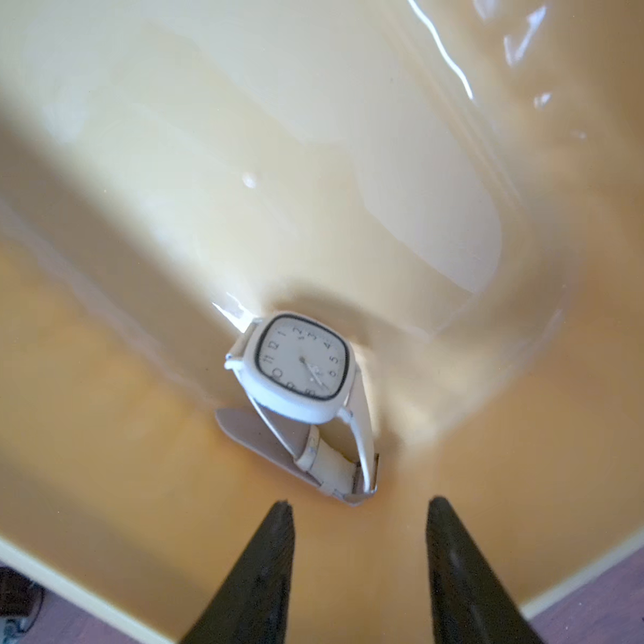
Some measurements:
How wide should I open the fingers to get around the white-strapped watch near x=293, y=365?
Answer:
approximately 5.9 centimeters
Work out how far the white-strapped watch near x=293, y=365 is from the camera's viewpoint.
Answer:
approximately 11.6 centimeters
